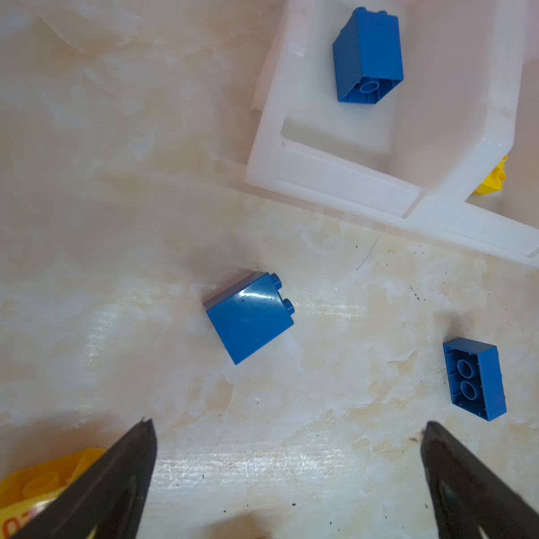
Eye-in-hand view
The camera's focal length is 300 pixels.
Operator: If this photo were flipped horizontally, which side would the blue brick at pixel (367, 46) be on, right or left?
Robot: left
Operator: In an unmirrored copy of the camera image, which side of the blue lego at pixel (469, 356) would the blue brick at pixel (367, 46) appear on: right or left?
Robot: left
